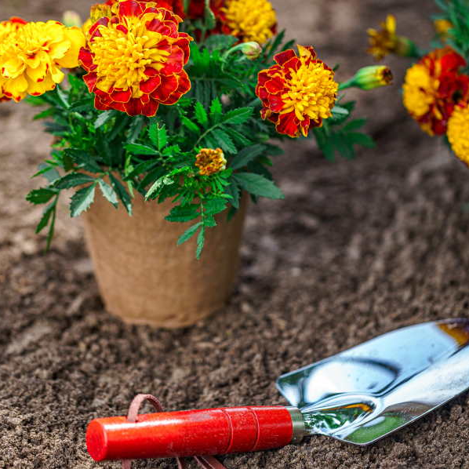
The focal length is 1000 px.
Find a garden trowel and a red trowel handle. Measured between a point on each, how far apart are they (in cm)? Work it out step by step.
Garden trowel: pixel (325, 398), depth ≈ 61.7 cm
Red trowel handle: pixel (194, 433), depth ≈ 54.9 cm
Offset across the image ≈ 7.7 cm
Depth offset = 61.7 − 54.9 = 6.8 cm
Distance = √(offset across the image² + depth offset²) = √(7.7² + 6.8²) = 10.3 cm
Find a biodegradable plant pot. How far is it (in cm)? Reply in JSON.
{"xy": [161, 263], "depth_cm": 67.9}
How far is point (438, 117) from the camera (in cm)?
68.3
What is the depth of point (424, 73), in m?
0.689
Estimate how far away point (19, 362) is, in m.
0.657
